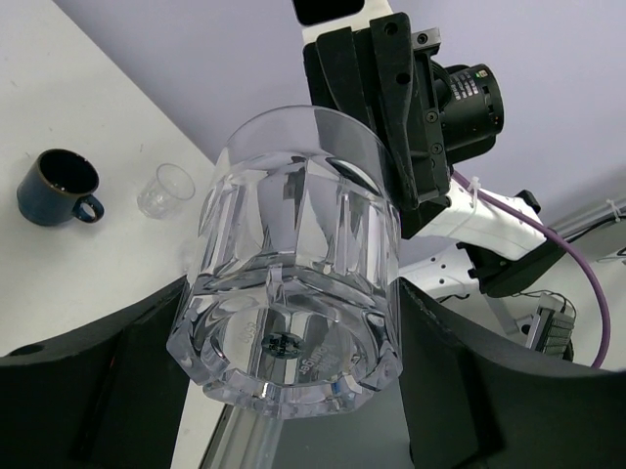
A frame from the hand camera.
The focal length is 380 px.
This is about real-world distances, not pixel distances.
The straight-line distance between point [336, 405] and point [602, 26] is 74.1 cm.
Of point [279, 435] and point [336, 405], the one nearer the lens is point [336, 405].
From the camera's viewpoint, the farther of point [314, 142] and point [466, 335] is point [314, 142].
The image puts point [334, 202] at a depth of 11.3 cm.
